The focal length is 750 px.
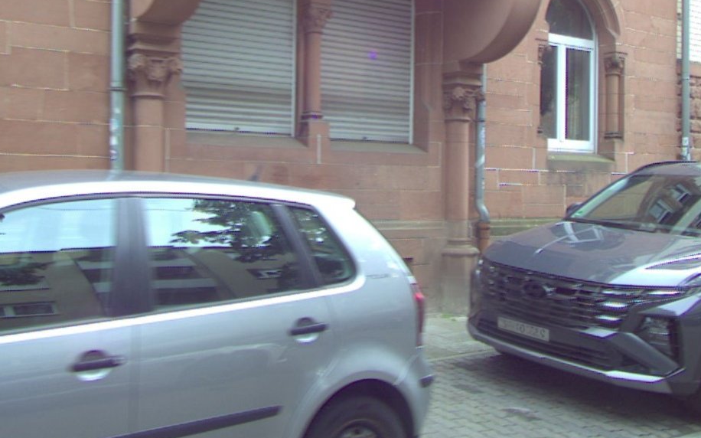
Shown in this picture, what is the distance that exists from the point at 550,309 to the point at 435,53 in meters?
3.88

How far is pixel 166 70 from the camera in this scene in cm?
624

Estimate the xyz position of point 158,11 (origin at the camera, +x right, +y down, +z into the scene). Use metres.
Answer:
(-1.59, -1.65, 6.00)

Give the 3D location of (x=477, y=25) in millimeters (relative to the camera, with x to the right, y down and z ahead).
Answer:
(1267, -1894, 7830)

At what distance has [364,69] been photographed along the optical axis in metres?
8.07

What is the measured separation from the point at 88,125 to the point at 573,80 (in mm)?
7078

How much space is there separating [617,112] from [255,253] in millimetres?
7963

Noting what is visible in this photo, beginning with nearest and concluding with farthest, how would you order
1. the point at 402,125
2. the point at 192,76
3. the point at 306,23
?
the point at 192,76
the point at 306,23
the point at 402,125

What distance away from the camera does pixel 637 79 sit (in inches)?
417

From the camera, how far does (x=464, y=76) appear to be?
828 centimetres

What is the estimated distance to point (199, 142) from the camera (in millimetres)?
6585

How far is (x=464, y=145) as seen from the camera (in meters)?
8.61

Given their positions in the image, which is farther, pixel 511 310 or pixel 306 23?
pixel 306 23

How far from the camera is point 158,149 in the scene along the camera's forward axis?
6287 millimetres

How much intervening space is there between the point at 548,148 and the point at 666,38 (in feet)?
9.45

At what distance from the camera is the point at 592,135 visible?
1042 cm

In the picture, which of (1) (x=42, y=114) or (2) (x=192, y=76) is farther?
(2) (x=192, y=76)

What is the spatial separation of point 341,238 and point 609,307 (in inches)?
97.3

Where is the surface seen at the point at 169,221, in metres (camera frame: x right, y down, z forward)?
(-1.03, 0.02, 4.18)

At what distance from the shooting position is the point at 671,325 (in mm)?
4979

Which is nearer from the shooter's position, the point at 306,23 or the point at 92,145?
the point at 92,145

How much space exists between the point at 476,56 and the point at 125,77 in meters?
3.95

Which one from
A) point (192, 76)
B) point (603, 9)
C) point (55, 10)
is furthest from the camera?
point (603, 9)
